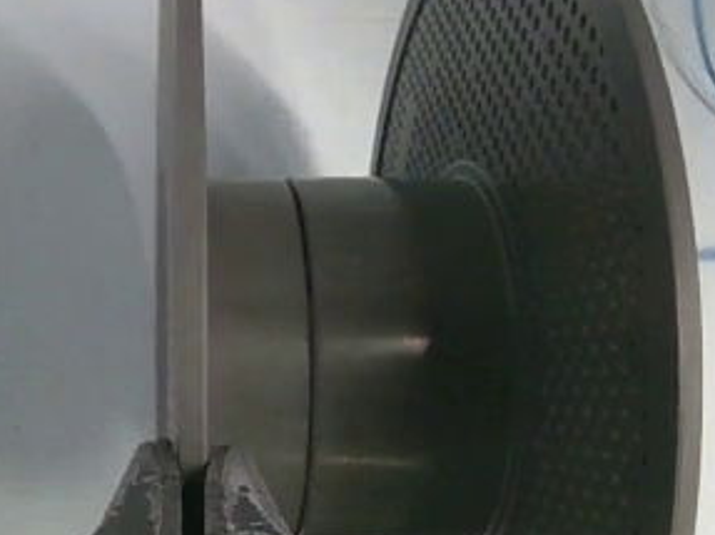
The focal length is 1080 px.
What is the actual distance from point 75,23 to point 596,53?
0.216 m

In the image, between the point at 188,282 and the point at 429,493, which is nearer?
the point at 188,282

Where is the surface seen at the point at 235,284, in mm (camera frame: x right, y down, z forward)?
(-21, 3, 182)

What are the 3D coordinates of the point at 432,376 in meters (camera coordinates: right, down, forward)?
(0.012, 0.019, 0.184)

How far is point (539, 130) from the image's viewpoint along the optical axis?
7.17 inches

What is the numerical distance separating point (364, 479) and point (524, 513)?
0.088 feet

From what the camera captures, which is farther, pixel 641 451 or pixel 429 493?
pixel 429 493

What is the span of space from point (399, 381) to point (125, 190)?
0.180 m

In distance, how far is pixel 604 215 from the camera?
163mm

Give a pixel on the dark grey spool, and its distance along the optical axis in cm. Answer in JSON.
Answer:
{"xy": [369, 367], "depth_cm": 18.2}

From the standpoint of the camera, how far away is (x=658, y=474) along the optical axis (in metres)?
0.147

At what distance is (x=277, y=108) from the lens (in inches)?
13.76

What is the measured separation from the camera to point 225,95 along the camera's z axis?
1.136 feet

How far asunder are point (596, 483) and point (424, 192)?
2.55 inches

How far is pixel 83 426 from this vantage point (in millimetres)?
329

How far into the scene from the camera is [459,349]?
0.185 m

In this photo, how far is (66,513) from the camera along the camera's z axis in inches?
12.85
